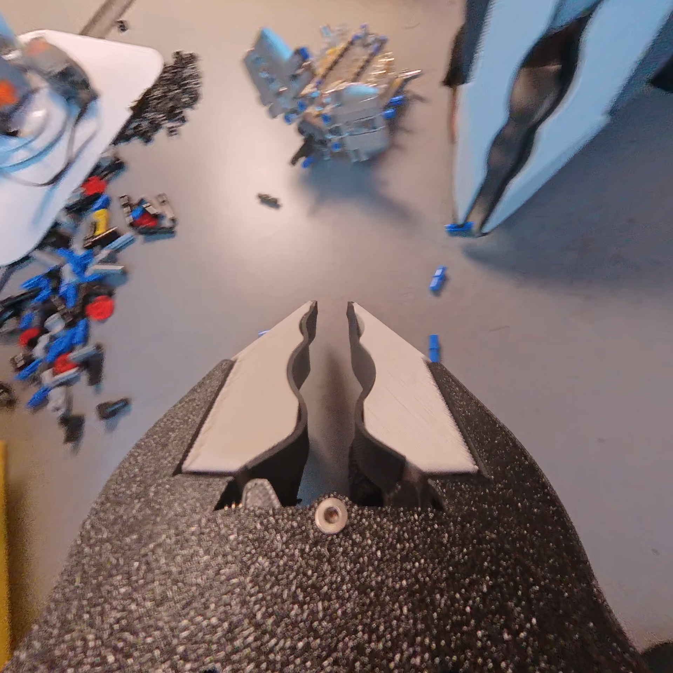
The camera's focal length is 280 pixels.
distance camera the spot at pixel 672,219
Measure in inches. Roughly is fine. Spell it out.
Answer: seven inches
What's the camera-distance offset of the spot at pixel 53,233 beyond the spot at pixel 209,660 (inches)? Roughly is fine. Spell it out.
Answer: six inches
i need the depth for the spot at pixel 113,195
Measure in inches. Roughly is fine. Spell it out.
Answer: eight inches
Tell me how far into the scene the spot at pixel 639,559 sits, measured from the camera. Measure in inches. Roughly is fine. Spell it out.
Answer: five inches
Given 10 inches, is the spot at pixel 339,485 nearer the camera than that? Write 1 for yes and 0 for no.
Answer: 1
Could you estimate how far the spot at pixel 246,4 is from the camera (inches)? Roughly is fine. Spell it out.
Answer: ten inches
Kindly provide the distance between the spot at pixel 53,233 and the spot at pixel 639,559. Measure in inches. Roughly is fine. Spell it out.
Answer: fifteen inches
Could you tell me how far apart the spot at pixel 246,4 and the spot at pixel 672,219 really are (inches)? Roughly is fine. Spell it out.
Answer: fifteen inches
